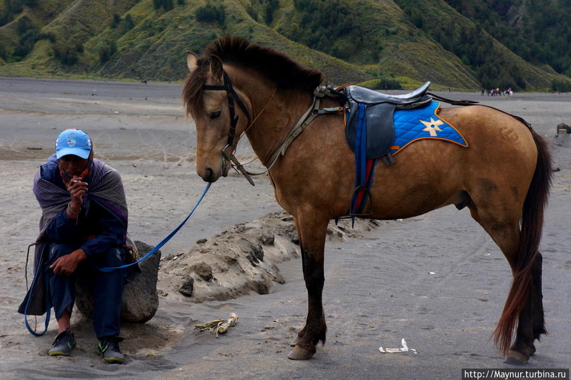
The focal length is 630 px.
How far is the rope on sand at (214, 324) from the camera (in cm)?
564.1
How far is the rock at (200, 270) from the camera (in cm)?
682.8
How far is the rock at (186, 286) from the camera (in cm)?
644.9
